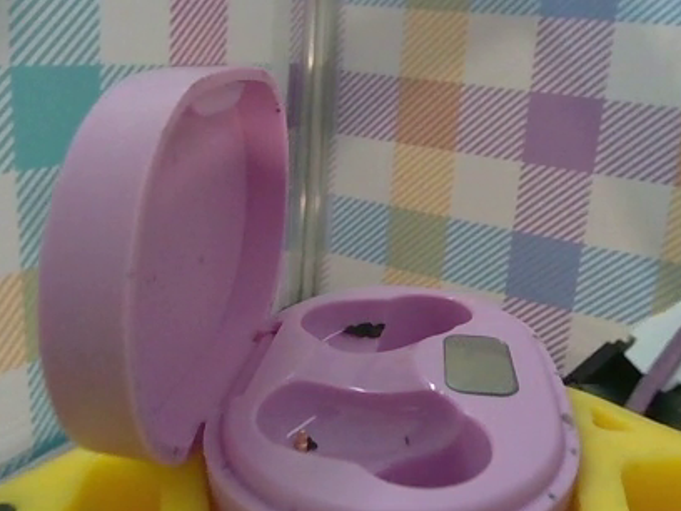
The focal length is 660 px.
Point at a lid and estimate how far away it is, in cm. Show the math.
Position in the image: (162, 241)
Edge pixels: (128, 454), (192, 68)
Size in pixels = √((192 - 128)² + (454 - 68)²) = 391 px
Physical size ≈ 3.7 cm
Distance from the camera = focal length · physical size / size in pixels = 660 · 3.7 / 391 = 6.2 cm
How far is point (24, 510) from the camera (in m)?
0.06
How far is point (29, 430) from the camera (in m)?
0.59
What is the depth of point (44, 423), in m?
0.61
